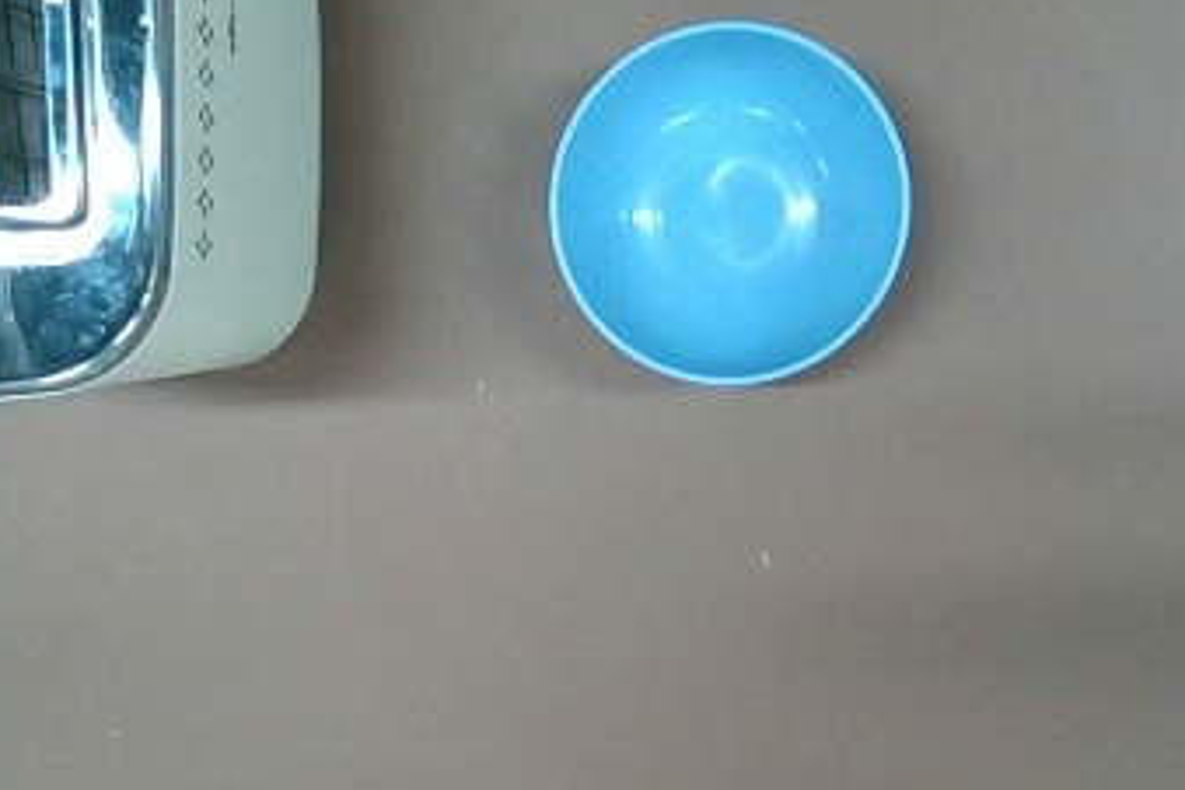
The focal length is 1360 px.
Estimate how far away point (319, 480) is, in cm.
57.7
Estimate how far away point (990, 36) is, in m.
0.542
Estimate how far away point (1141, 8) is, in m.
0.537
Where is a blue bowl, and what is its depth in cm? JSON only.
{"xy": [728, 207], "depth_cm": 54.7}
